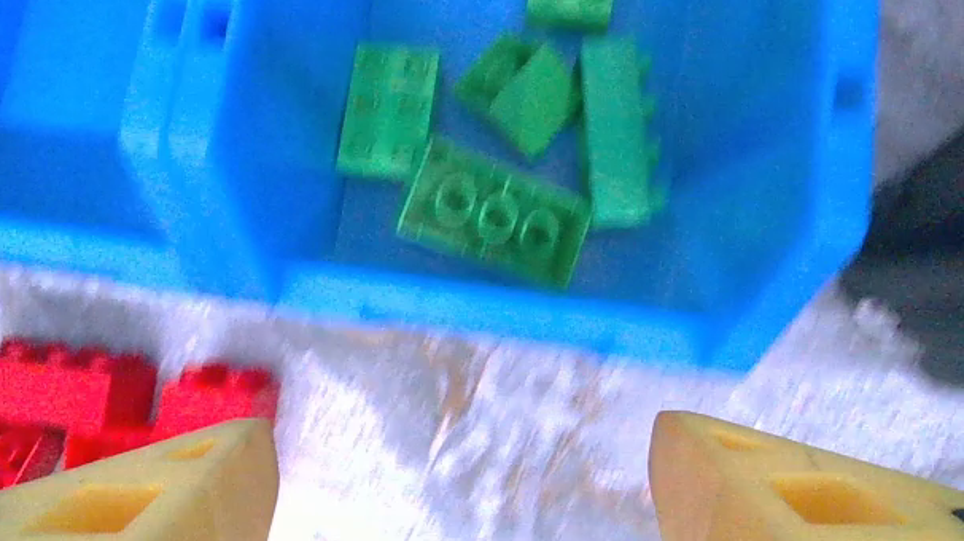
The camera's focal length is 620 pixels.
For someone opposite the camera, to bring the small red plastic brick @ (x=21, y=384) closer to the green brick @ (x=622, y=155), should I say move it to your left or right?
Left
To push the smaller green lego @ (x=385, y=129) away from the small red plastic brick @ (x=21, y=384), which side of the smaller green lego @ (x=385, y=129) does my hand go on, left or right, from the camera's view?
Left
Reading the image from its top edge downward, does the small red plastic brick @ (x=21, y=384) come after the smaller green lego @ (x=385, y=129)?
Yes
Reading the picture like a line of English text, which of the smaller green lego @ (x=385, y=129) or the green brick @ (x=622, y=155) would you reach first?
The smaller green lego
